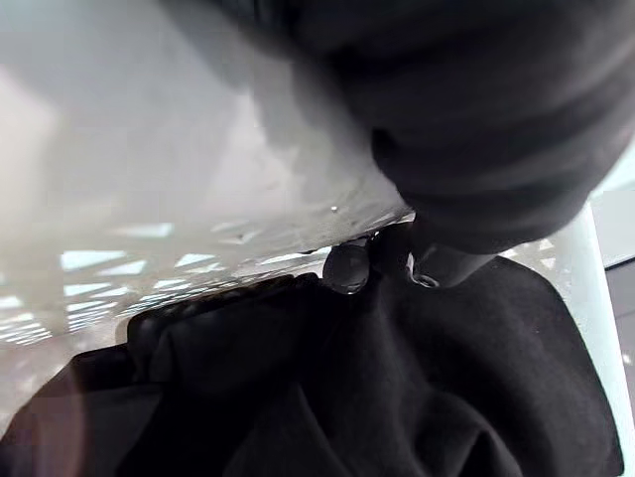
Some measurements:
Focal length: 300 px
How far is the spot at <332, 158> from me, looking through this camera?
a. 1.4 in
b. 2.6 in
b
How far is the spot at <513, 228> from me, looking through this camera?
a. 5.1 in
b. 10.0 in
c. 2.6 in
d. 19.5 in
c
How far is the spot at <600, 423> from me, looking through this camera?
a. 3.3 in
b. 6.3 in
a
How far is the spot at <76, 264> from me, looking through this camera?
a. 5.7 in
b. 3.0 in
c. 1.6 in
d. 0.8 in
b
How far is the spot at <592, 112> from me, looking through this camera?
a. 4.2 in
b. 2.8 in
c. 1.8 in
c
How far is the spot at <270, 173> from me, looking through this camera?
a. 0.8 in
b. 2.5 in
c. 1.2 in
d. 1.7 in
b
